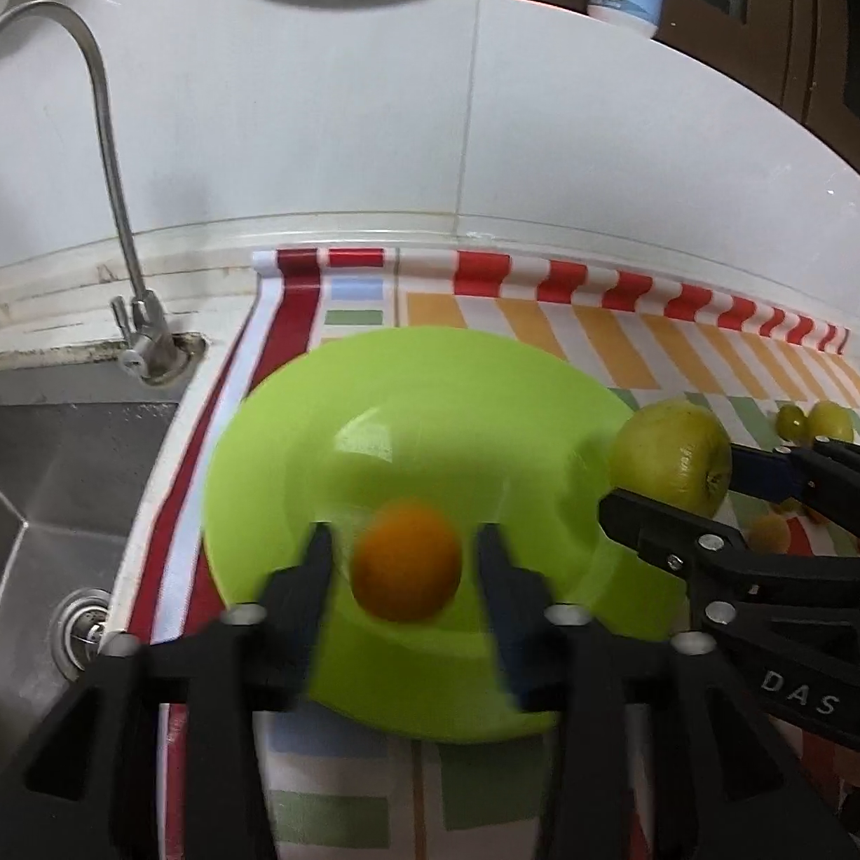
<question>The striped cloth at <349, 788> and the green plate: which of them is farther from the lens?</question>
<answer>the green plate</answer>
<question>Looking at the picture, what's the actual width of the small orange at <408, 554>?</question>
<answer>1.1 inches</answer>
<question>Distance, the green plate at <478, 425> to the striped cloth at <349, 788>?</question>
<answer>7.0 inches</answer>
